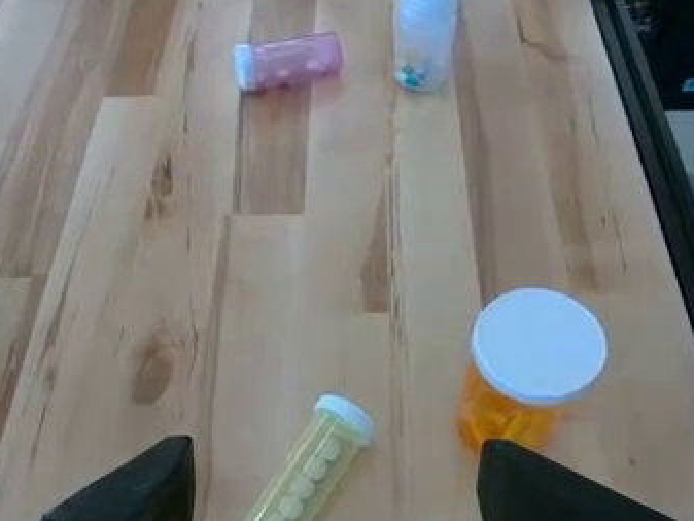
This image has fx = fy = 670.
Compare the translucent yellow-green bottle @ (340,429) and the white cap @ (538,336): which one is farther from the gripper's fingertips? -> The translucent yellow-green bottle.
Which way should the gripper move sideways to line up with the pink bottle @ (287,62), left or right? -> Left.
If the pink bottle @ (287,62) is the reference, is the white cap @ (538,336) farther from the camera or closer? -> Closer.
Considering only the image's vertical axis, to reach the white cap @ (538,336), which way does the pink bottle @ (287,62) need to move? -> Down.
